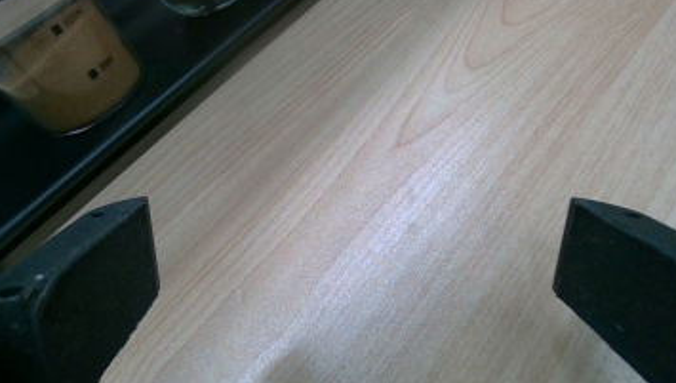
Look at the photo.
(1) depth check: the spot at pixel x=138, y=183 vs the spot at pixel x=526, y=138, which is farther
Reply in plain English.
Solution: Measured from the camera, the farther of the spot at pixel x=138, y=183 and the spot at pixel x=526, y=138 is the spot at pixel x=138, y=183.
(2) Is the spot at pixel x=555, y=359 nearer the camera than the spot at pixel x=193, y=225, or is it the reverse? Reply in plain English.
Solution: Of the spot at pixel x=555, y=359 and the spot at pixel x=193, y=225, the lower depth value goes to the spot at pixel x=555, y=359.
(3) The spot at pixel x=442, y=321 is how far from the camera (cm)? Reply in plain English.
Solution: The spot at pixel x=442, y=321 is at a depth of 13.0cm.
(4) The spot at pixel x=526, y=138 and the spot at pixel x=122, y=94: distance (cm)? Reply in plain English.
Solution: Between the spot at pixel x=526, y=138 and the spot at pixel x=122, y=94, the distance is 21.5cm.
(5) how about the spot at pixel x=122, y=94, is it farther than 50cm from the camera
Return a boolean.
Solution: False
(6) is the spot at pixel x=174, y=357 further away than 7cm from cam
Return a boolean.
Solution: True
